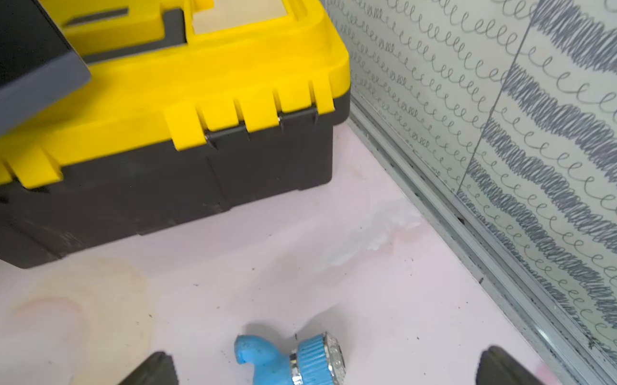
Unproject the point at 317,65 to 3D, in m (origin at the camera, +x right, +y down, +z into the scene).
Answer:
(0.007, -0.086, 0.232)

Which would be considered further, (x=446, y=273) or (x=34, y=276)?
(x=34, y=276)

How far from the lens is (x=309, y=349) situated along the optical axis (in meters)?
0.240

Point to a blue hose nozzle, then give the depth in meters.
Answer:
(280,380), 0.238 meters

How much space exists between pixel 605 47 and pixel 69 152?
0.358 m

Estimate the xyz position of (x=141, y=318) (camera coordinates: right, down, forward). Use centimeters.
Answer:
(-15.2, 10.8, 30.5)

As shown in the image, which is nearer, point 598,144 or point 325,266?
point 598,144

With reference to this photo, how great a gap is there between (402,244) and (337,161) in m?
0.121

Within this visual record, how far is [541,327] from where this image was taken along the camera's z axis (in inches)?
11.12

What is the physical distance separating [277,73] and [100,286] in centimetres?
26.4

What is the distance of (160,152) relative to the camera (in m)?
0.247

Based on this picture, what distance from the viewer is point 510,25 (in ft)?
0.791

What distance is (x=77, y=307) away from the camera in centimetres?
31.7

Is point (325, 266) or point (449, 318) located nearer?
point (449, 318)

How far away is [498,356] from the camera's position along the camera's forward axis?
88 mm

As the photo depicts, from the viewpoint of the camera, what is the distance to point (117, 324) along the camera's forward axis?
0.304 meters

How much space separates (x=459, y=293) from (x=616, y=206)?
132 millimetres

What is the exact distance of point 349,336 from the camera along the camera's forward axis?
0.277 metres
